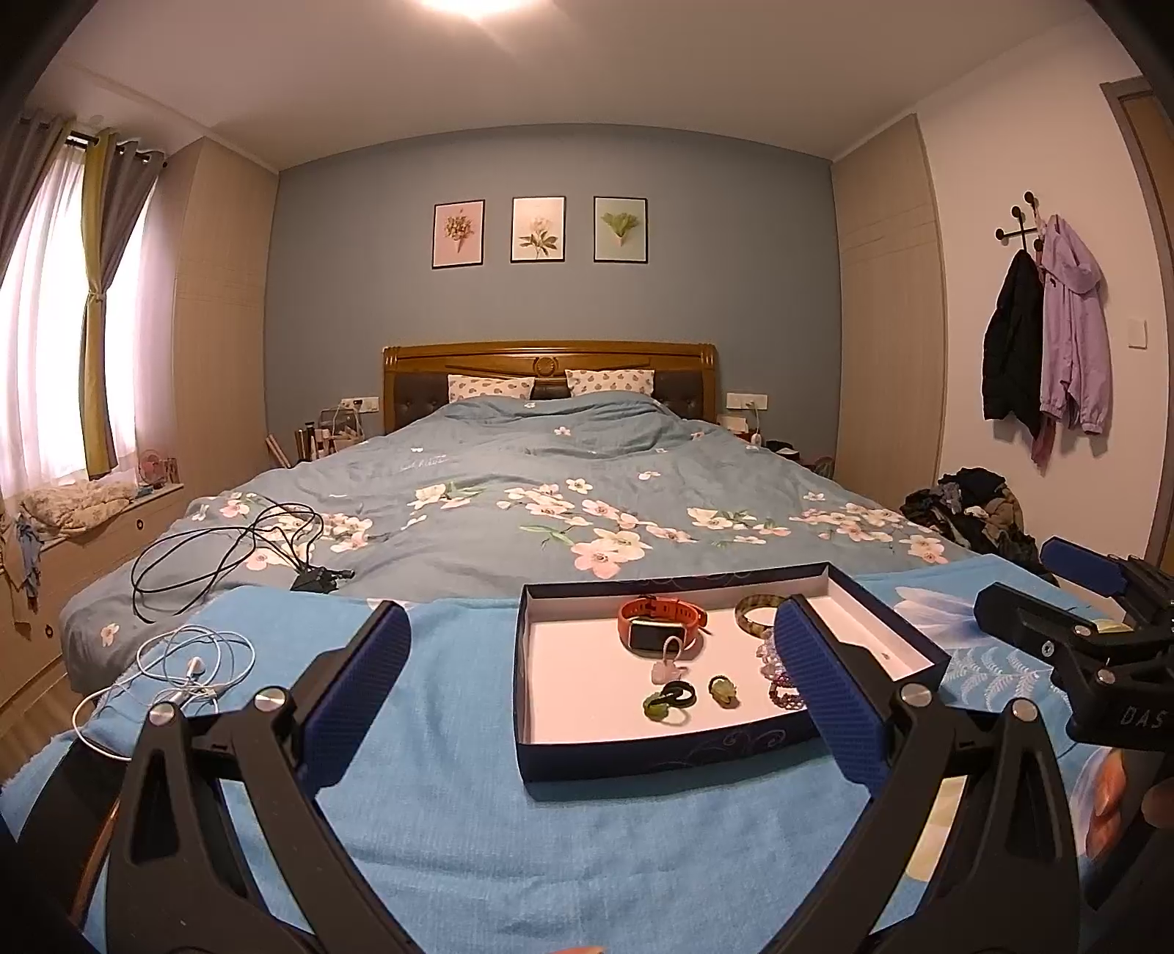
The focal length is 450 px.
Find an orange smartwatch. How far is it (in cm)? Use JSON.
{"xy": [642, 627], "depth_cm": 32.5}
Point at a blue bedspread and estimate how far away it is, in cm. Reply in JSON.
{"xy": [723, 829], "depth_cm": 16.6}
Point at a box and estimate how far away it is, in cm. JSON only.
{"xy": [580, 690], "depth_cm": 28.3}
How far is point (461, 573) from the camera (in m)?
0.571
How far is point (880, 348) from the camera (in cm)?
203.2
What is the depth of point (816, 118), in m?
1.668
